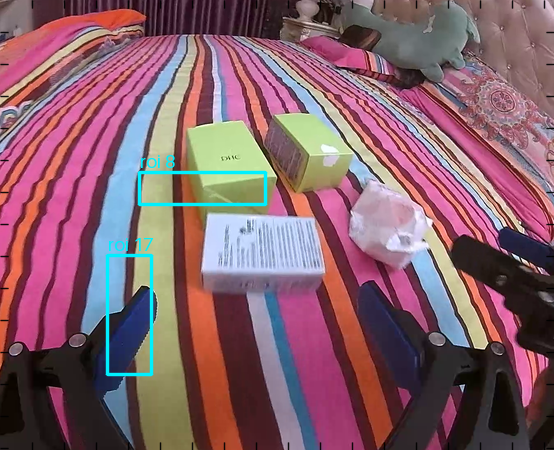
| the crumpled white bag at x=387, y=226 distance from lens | 18.6 cm. |
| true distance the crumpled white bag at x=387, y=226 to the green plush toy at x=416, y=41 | 91.8 cm. |
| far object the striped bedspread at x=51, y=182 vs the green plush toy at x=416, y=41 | The green plush toy. |
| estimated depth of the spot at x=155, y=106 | 31.8 cm. |
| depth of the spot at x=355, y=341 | 15.7 cm. |
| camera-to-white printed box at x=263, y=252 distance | 15.7 cm. |
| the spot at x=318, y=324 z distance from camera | 16.2 cm. |
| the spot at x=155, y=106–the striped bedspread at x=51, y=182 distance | 19.9 cm. |
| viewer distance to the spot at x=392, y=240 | 17.5 cm. |
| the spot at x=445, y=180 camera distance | 35.4 cm. |
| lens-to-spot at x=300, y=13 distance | 141.0 cm. |
